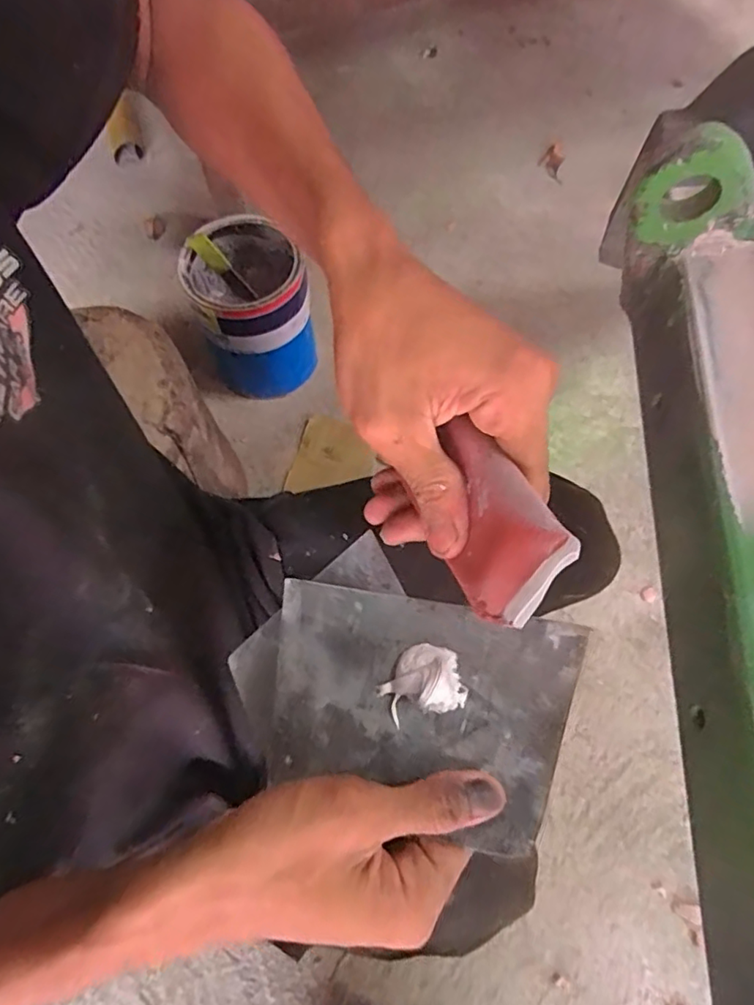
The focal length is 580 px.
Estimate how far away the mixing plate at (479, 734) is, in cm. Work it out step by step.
Edges: (275, 695), (562, 742)
Actual size ≈ 12.8 cm
Apparent size = sqrt((562 - 275)^2 + (742 - 695)^2) = 291 px
Distance from the camera = focal length * actual size / apparent size = 580 * 12.8 / 291 = 25.5 cm
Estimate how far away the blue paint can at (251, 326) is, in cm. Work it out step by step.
Edges: (220, 218), (292, 392)
Actual size ≈ 27.7 cm
Apparent size = sqrt((292 - 220)^2 + (392 - 218)^2) = 188 px
Distance from the camera = focal length * actual size / apparent size = 580 * 27.7 / 188 = 85.5 cm
